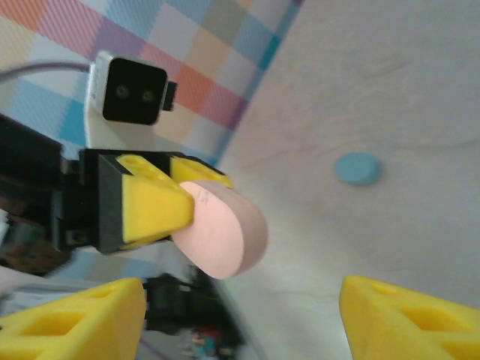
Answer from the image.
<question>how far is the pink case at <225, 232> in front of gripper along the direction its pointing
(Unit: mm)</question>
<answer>42 mm</answer>
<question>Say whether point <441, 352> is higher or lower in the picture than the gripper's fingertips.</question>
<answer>lower</answer>
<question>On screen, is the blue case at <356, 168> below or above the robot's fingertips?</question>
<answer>above</answer>
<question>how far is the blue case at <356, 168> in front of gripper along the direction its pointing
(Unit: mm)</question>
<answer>286 mm</answer>
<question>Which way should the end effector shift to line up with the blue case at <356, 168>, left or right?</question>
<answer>right</answer>
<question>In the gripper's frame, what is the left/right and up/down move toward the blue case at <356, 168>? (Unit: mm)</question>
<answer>154 mm right, 83 mm down</answer>
